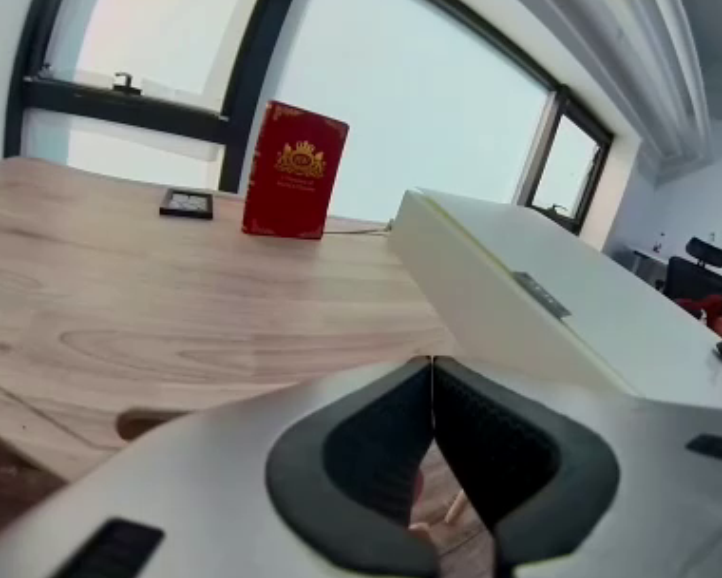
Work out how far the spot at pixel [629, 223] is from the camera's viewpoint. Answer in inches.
73.6 in.

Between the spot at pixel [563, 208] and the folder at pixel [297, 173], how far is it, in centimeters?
219.1 cm.

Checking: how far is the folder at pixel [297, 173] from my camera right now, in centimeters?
56.8 cm.

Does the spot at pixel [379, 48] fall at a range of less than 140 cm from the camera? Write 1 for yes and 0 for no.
1

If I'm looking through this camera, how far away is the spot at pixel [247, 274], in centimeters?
46.6 cm.

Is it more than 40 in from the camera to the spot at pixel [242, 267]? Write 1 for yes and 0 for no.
0

